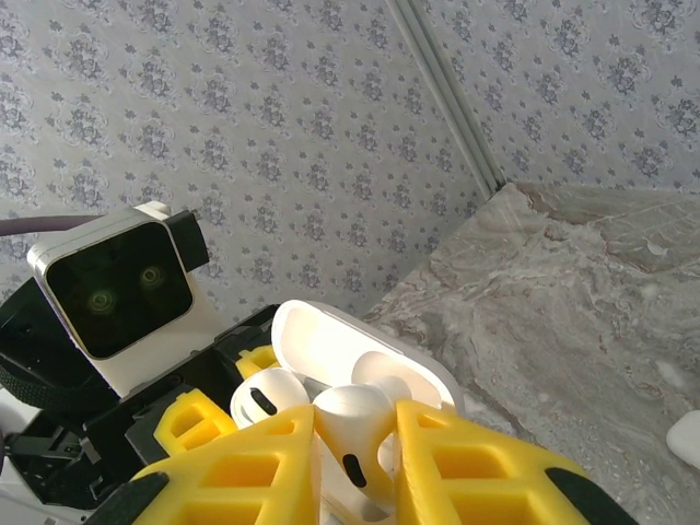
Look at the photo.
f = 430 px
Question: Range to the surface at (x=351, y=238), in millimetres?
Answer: Estimated at 781 millimetres.

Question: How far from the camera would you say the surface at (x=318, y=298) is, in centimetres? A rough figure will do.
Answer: The surface at (x=318, y=298) sits about 78 centimetres away.

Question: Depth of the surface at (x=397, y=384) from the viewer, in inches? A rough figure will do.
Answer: Roughly 4 inches from the viewpoint.

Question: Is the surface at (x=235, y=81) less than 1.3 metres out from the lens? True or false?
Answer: True

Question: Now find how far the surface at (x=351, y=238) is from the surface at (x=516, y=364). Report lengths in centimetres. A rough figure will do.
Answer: Just about 38 centimetres.

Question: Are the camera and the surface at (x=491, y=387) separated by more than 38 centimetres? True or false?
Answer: True

